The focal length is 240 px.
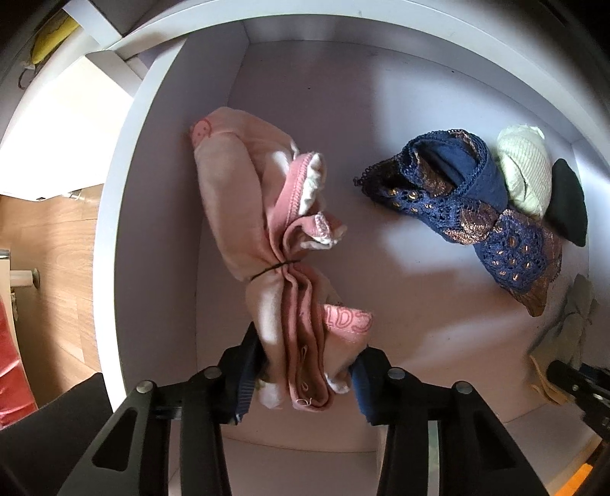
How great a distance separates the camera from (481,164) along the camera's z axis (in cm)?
16.5

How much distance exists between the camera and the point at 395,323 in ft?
0.80

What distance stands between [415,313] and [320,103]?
0.28 metres

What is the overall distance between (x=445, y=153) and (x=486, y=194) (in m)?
0.06

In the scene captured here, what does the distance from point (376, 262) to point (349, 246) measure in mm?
34

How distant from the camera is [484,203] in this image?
179 mm

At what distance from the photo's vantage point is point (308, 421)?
9.75 inches

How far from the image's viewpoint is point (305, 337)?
0.09 meters

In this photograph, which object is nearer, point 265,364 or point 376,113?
point 265,364

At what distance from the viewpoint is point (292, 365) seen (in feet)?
0.30

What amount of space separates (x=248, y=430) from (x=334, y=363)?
265mm

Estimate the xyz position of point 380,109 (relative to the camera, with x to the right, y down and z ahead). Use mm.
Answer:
(100, -200, 245)

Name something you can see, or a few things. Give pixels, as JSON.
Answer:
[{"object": "white drawer", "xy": [126, 191]}, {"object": "cream ribbed roll", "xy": [526, 168]}, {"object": "dark roll", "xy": [568, 206]}]

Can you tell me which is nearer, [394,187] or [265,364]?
[265,364]

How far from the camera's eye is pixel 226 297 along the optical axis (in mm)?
245

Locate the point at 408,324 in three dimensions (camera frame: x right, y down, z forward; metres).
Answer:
(0.120, 0.071, 0.243)

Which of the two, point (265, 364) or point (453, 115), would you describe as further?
point (453, 115)

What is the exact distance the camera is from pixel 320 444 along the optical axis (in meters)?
0.25
